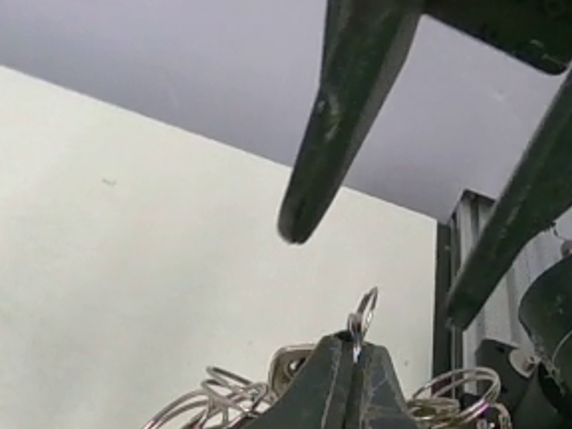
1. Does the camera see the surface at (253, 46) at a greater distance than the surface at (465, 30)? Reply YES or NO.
YES
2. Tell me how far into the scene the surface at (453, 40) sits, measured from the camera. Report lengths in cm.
64.1 cm
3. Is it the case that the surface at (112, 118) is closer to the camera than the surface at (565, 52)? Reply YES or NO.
NO
